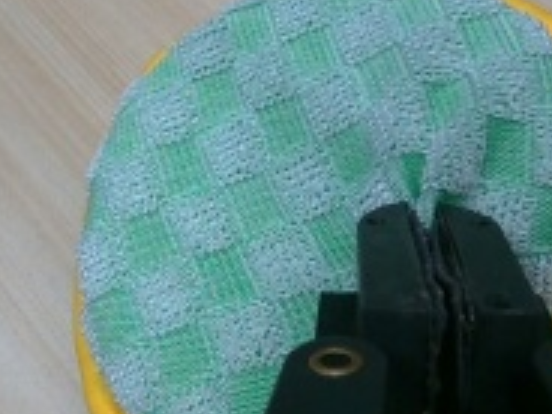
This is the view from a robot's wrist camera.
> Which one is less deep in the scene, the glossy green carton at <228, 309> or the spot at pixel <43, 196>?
I don't see the glossy green carton anywhere in the frame.
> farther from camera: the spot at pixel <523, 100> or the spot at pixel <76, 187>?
The spot at pixel <76, 187>.
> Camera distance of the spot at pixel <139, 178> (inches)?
Around 4.2 inches.
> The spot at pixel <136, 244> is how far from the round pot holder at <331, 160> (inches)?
Around 1.3 inches.
